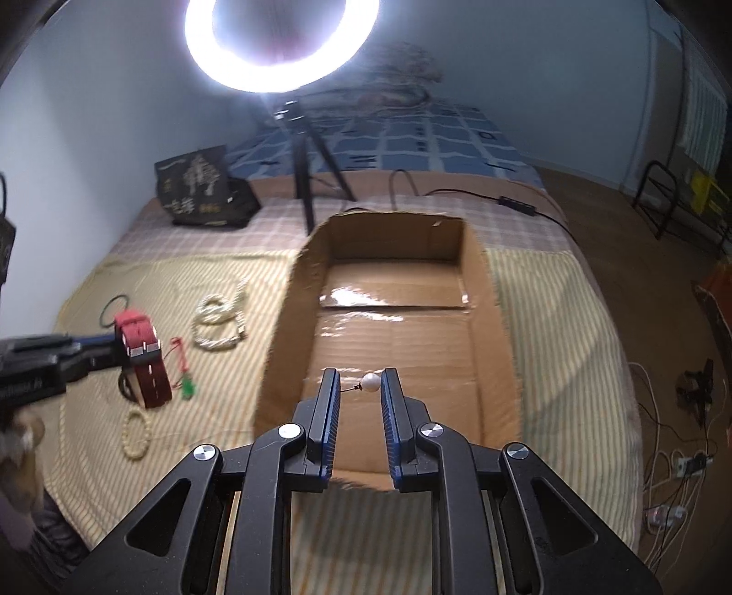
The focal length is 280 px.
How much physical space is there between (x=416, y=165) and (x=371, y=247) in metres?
0.362

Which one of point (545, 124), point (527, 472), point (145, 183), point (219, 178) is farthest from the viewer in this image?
point (545, 124)

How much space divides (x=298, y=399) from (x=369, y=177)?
1.430 feet

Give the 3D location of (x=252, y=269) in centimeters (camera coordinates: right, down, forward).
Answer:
(-14.4, -4.7, 35.8)

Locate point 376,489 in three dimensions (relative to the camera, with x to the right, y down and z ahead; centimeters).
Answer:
(0.9, 10.2, 13.3)

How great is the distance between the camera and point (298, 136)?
1.119 feet

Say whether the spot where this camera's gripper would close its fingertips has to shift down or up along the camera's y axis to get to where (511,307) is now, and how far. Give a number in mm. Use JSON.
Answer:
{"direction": "up", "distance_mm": 33}

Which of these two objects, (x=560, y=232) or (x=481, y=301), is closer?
(x=481, y=301)

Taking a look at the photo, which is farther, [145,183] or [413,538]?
[145,183]

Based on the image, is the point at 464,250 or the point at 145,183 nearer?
the point at 464,250

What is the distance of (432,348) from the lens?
0.834 feet

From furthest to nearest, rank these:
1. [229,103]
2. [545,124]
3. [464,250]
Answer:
[545,124], [229,103], [464,250]

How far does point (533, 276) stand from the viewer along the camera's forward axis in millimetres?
298

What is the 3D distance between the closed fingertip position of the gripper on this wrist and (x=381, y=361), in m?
0.125

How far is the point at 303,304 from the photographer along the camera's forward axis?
264 millimetres

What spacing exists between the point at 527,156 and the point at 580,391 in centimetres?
163.3

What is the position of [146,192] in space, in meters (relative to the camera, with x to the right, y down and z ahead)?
(-0.592, -0.311, 0.570)

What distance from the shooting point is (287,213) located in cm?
45.1

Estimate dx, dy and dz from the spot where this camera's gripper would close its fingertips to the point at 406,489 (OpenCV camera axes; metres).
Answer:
(0.012, 0.015, -0.063)

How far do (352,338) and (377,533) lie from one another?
0.589 ft

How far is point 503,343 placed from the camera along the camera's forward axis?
19.1 cm

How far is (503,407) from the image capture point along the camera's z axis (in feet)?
0.572

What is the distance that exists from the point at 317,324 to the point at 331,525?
0.629 ft

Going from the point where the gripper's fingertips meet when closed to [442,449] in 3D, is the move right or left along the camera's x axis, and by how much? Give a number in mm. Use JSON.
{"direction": "right", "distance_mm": 22}

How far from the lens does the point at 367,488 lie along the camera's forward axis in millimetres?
133

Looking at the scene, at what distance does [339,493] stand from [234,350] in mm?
181

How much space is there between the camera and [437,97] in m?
1.156
